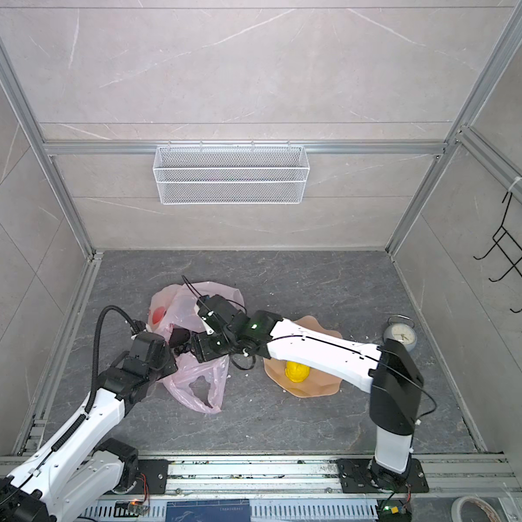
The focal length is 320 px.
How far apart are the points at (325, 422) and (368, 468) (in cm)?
13.4
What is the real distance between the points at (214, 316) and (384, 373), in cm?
30.9
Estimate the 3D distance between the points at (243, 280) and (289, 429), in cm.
50.9
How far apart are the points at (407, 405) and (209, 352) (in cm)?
39.6
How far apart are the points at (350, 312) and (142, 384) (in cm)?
73.6
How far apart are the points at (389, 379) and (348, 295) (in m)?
0.681
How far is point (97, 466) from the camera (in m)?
0.594
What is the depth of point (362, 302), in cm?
108.2
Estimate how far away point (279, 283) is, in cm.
113.4
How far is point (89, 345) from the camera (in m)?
0.976
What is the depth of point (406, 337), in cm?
94.5
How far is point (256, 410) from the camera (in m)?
0.855
